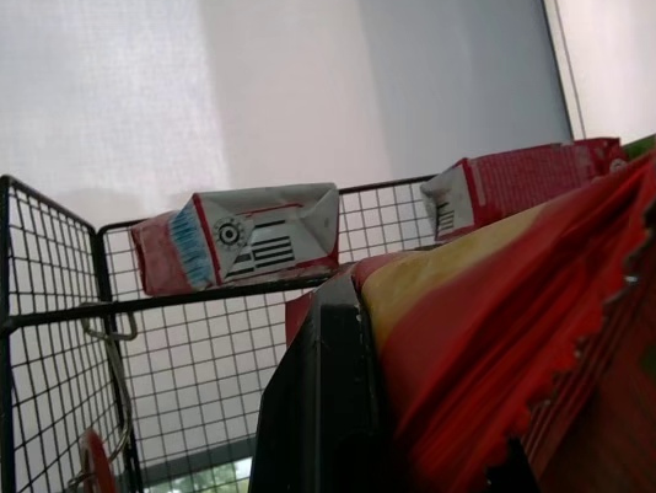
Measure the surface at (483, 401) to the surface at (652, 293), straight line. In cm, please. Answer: 2.7 centimeters
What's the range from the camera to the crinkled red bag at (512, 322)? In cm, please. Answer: 6.6 centimeters
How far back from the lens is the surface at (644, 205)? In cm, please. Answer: 6.3 centimeters
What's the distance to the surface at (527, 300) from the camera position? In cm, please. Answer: 6.7 centimeters
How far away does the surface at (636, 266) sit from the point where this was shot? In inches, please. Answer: 2.5 inches
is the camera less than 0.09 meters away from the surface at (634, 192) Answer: yes
